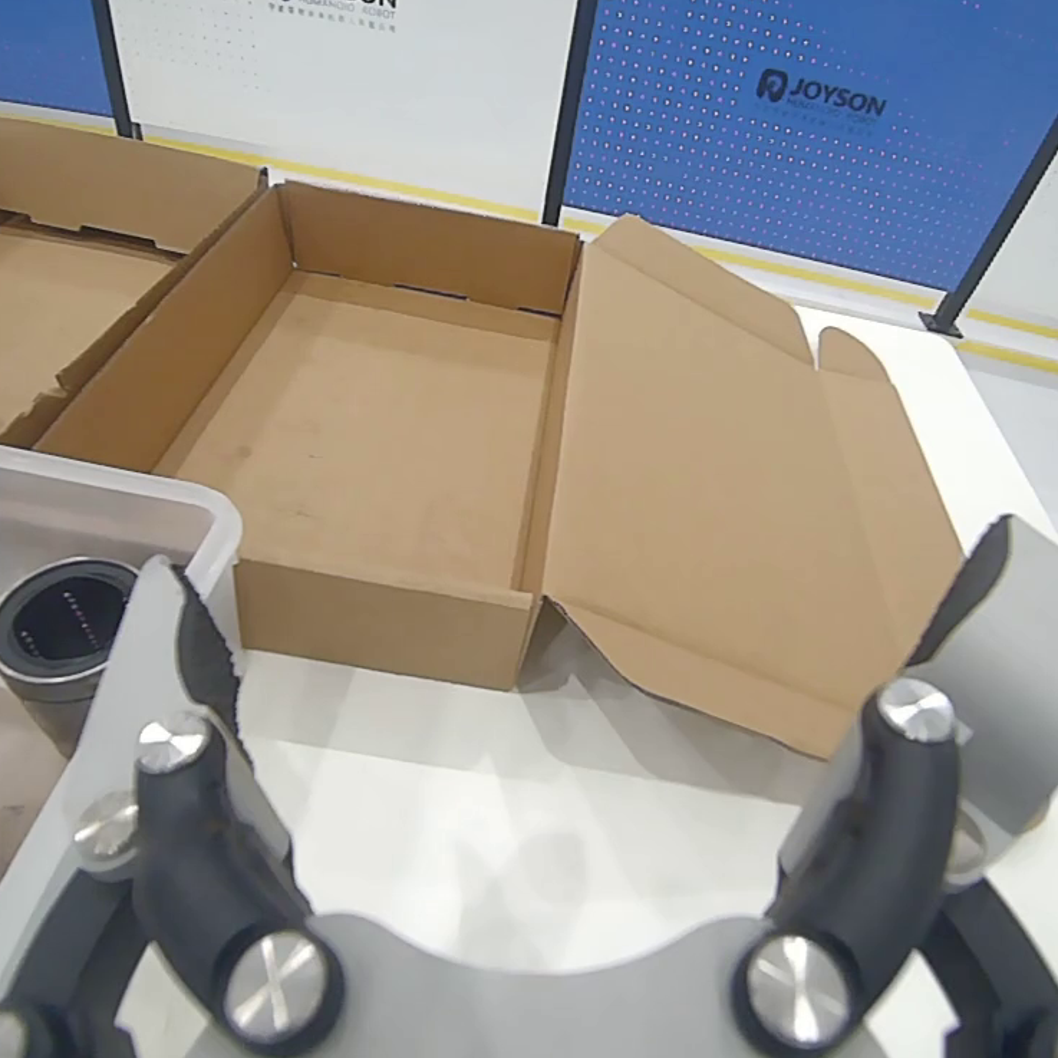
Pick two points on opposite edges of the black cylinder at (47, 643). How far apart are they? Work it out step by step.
Physical span ≈ 5.2 cm
Edges: (25, 709), (77, 557)
Apparent span = sqrt((77 - 25)^2 + (709 - 557)^2) = 161 px
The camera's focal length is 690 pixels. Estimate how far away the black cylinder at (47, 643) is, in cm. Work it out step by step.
Distance from the camera = focal length * physical span / apparent span = 690 * 5.2 / 161 = 22.3 cm
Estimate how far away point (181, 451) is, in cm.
36.7
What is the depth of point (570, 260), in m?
0.48
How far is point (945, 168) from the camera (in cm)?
211.0
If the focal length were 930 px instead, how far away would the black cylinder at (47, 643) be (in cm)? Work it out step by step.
Distance from the camera = focal length * physical span / apparent span = 930 * 5.2 / 161 = 30.0 cm
